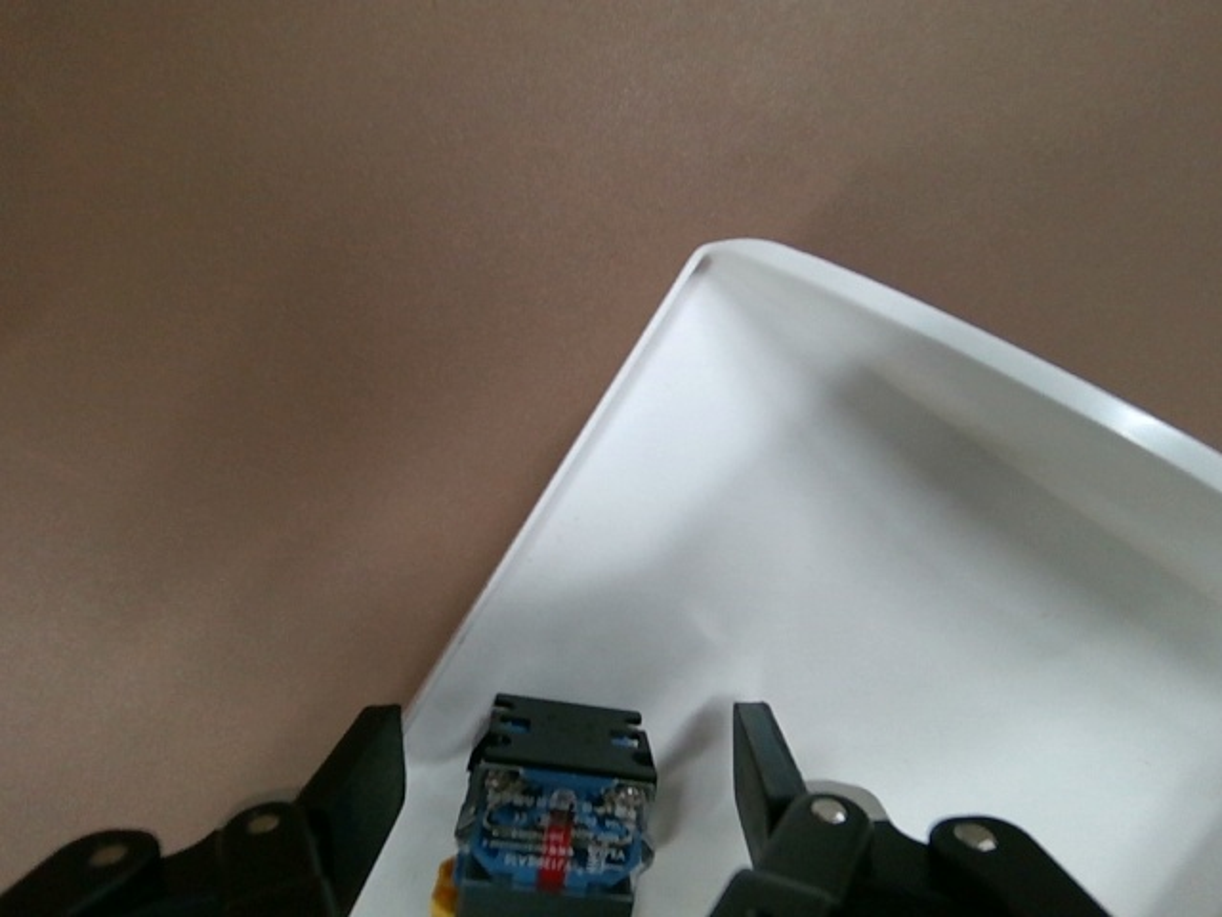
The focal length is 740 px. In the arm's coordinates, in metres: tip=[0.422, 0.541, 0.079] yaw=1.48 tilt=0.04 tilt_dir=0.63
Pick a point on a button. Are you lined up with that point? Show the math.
Button: pixel (558, 803)
Going straight down, the gripper lands at: (567, 730)
Offset right in the image: about -0.001 m
Offset up in the image: about 0.000 m
Image right, in the arm's axes = (cos(yaw), sin(yaw)) = (cos(1.48), sin(1.48)) = (0.091, 0.996)
Image up, in the arm's axes = (-sin(yaw), cos(yaw)) = (-0.996, 0.091)
Move = offset right * image right + offset up * image up = -0.001 * (0.091, 0.996) + 0.000 * (-0.996, 0.091) = (0.000, -0.001) m
Goal = tip + move = (0.422, 0.541) + (0.000, -0.001) = (0.422, 0.540) m
Length of the move = sqrt(0.000^2 + (-0.001)^2) = 0.001 m
Lined up (within 0.02 m)? 0.001 < 0.02, so yes
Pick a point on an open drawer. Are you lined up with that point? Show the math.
Open drawer: pixel (917, 574)
Going straight down, the gripper lands at: (567, 730)
Offset right in the image: about 0.078 m
Offset up in the image: about 0.033 m
Image right, in the arm's axes = (cos(yaw), sin(yaw)) = (cos(1.48), sin(1.48)) = (0.091, 0.996)
Image up, in the arm's axes = (-sin(yaw), cos(yaw)) = (-0.996, 0.091)
Move = offset right * image right + offset up * image up = 0.078 * (0.091, 0.996) + 0.033 * (-0.996, 0.091) = (-0.026, 0.081) m
Goal = tip + move = (0.422, 0.541) + (-0.026, 0.081) = (0.396, 0.622) m
Length of the move = sqrt((-0.026)^2 + 0.081^2) = 0.085 m
Lined up (within 0.02 m)? 0.085 >= 0.02, so no
